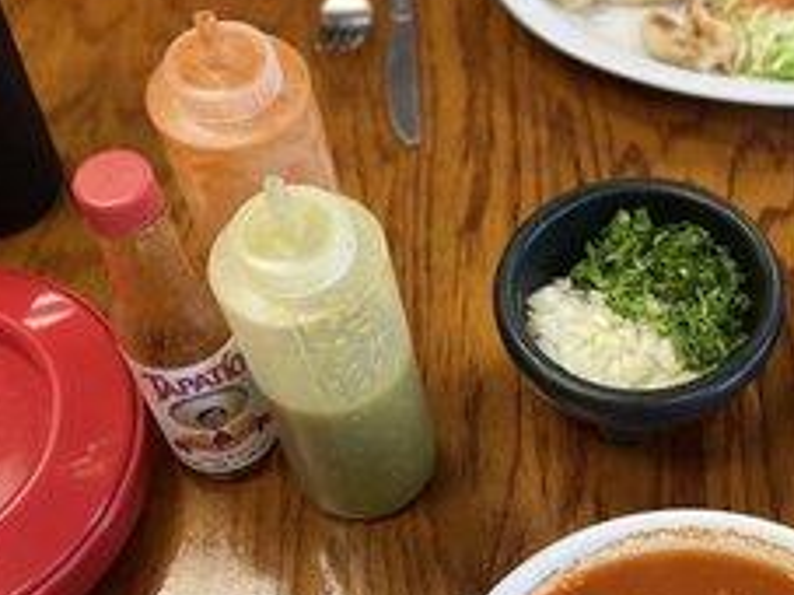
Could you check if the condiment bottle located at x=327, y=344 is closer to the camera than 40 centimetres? no
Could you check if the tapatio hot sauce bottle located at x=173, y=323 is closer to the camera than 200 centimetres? yes
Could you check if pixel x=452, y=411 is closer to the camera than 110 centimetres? yes
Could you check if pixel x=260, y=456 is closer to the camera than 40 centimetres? no
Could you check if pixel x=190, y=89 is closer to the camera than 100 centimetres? yes
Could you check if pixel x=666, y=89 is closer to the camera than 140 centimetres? yes
